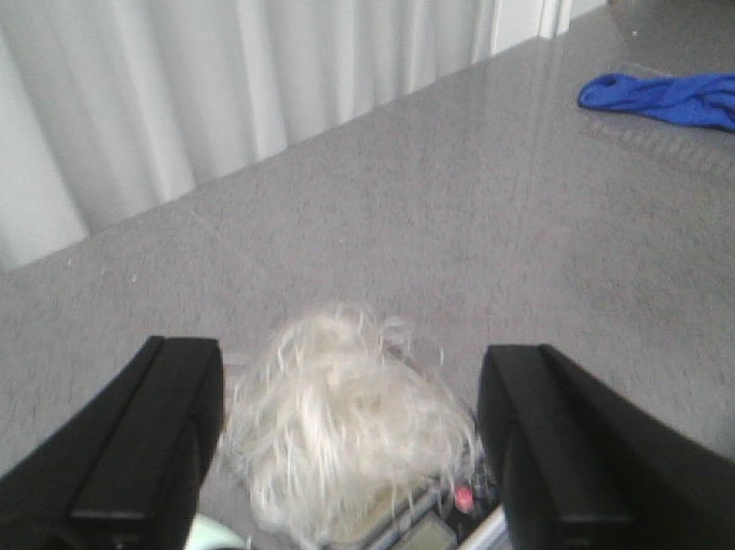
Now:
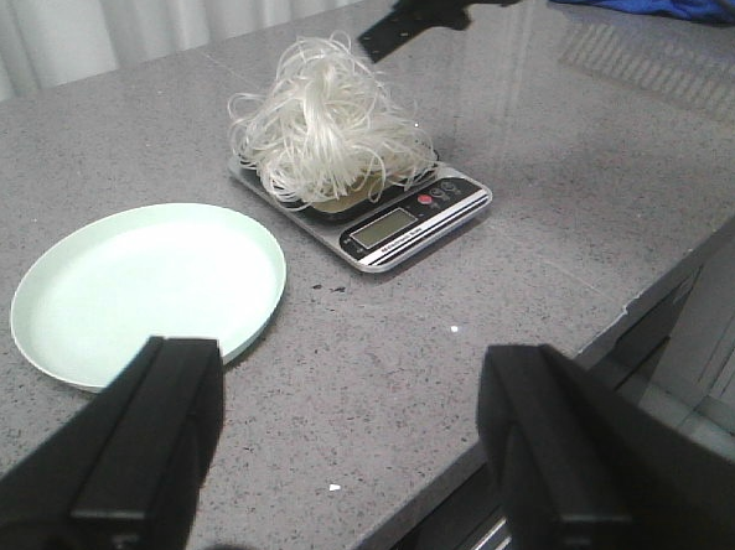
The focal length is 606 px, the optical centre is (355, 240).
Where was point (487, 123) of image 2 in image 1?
[528, 323]
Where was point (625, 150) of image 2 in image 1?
[705, 373]
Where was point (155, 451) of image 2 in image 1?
on the gripper
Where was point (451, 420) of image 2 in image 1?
out of view
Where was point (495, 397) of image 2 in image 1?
on the gripper
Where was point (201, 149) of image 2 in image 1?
hidden
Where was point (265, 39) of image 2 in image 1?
[259, 180]
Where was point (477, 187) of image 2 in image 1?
hidden
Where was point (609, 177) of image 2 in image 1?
[692, 427]
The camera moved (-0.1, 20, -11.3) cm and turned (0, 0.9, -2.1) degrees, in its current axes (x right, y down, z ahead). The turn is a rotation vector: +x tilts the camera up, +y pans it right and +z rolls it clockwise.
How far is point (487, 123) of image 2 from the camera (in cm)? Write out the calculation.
Match in image 1: (528, 323)
Lens distortion: small
With the camera's turn undone = (528, 323) rotated by (0, -0.9, 2.1) degrees = (515, 329)
Shift in y = 329 − 123 = 206 px
Pixels from centre = 329 − 240 = 89 px
Depth = (focal length × move down − pixels from centre × move ahead) ÷ shift = (606 × 20 − 89 × (-11.3)) ÷ 206 = (12120 − (-1005.7)) ÷ 206 = 13125.7 ÷ 206 = 63.7 cm
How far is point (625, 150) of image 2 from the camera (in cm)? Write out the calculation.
Match in image 1: (705, 373)
Lens distortion: small
With the camera's turn undone = (705, 373) rotated by (0, -0.9, 2.1) degrees = (687, 384)
Shift in y = 384 − 150 = 234 px
Pixels from centre = 384 − 240 = 144 px
Depth = (focal length × move down − pixels from centre × move ahead) ÷ shift = (606 × 20 − 144 × (-11.3)) ÷ 234 = (12120 − (-1627.2)) ÷ 234 = 13747.2 ÷ 234 = 58.7 cm
